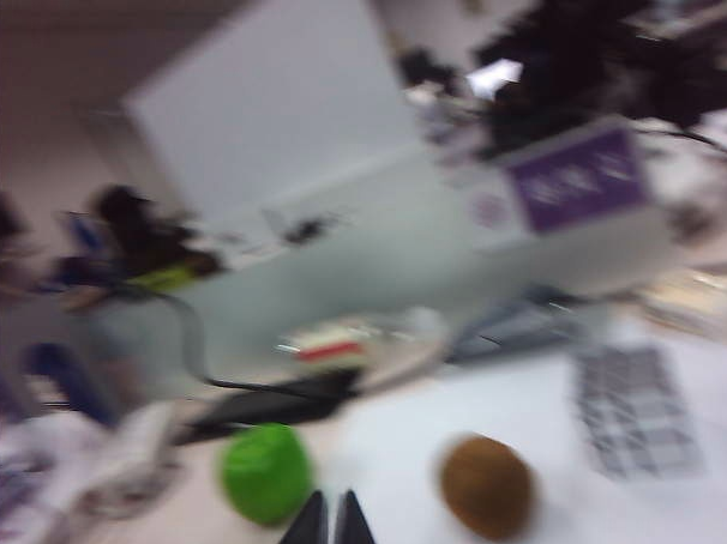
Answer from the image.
If the gripper moves 90 millimetres in the direction it points, is it still short of the kiwi at <487, 485>, or not? Answer yes or no. Yes.
What's the sideways correction so the jaws line up with the kiwi at <487, 485>? Measure in mm. 69 millimetres right.
